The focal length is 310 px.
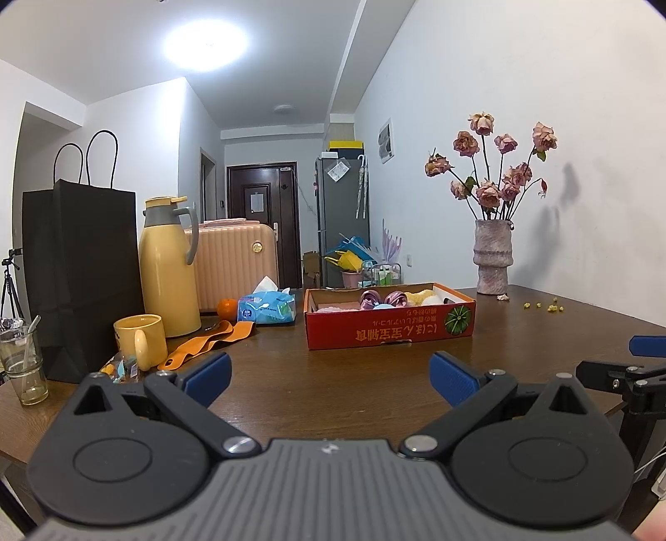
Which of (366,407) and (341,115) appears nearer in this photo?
(366,407)

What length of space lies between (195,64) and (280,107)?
1673 millimetres

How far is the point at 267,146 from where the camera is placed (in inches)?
192.21

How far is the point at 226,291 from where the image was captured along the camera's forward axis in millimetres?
809

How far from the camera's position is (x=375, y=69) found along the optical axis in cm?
259.3

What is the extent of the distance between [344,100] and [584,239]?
3485 mm

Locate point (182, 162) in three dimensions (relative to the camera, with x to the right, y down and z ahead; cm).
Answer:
(-156.9, -121.2, 283.6)

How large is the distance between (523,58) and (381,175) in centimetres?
211.6

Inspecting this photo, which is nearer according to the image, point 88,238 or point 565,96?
point 88,238

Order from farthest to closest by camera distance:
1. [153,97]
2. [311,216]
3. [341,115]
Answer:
[311,216] → [341,115] → [153,97]

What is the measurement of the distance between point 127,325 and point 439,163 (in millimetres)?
821

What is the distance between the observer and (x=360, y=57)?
2.371 m

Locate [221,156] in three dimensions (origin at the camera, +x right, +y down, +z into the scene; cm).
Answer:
(-183.3, -202.2, 468.2)

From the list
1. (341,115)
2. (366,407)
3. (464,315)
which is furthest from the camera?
(341,115)

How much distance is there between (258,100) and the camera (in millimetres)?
3548

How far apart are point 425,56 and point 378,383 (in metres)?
2.003

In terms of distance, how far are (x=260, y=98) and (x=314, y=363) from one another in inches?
156.76

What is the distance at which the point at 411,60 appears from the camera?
1.771 meters

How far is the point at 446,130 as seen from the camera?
4.959 ft

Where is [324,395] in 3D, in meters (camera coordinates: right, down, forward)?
(-0.010, 0.157, 0.393)

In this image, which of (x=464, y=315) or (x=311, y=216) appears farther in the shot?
(x=311, y=216)

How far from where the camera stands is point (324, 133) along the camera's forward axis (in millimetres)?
4614

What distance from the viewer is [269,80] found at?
9.911 feet
